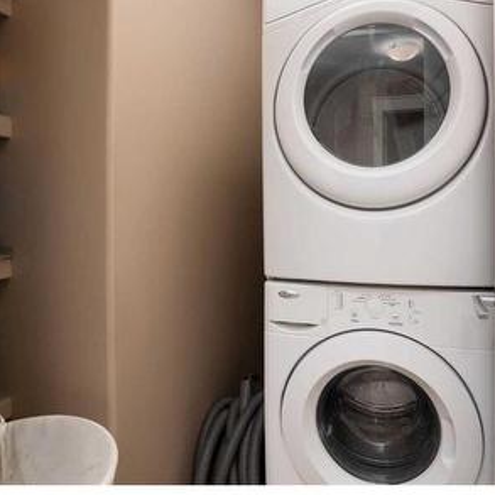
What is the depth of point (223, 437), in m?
1.395
